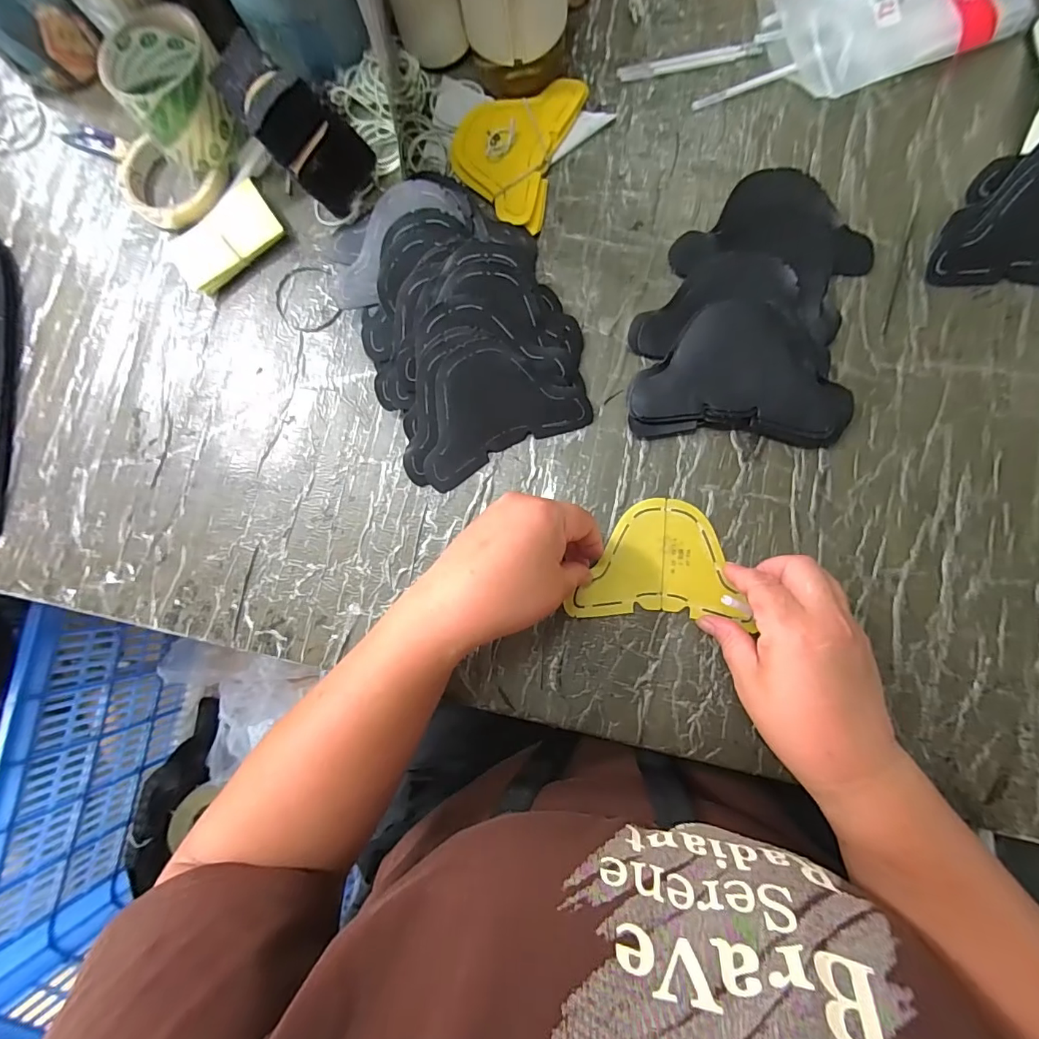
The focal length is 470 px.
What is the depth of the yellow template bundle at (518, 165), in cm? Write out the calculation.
Opposite edges: (566, 77), (514, 225)
True size ≈ 13.2 cm
Apparent size = sqrt((566 - 514)^2 + (225 - 77)^2) = 157 px
Depth = focal length * true size / apparent size = 470 * 13.2 / 157 = 39.5 cm
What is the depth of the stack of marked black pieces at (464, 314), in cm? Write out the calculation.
Opposite edges: (405, 179), (506, 449)
True size ≈ 22.0 cm
Apparent size = sqrt((506 - 405)^2 + (449 - 179)^2) = 288 px
Depth = focal length * true size / apparent size = 470 * 22.0 / 288 = 35.9 cm
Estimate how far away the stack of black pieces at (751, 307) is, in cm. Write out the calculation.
Opposite edges: (791, 167), (791, 446)
True size ≈ 20.8 cm
Apparent size = 446 - 167 = 279 px
Depth = focal length * true size / apparent size = 470 * 20.8 / 279 = 35.0 cm
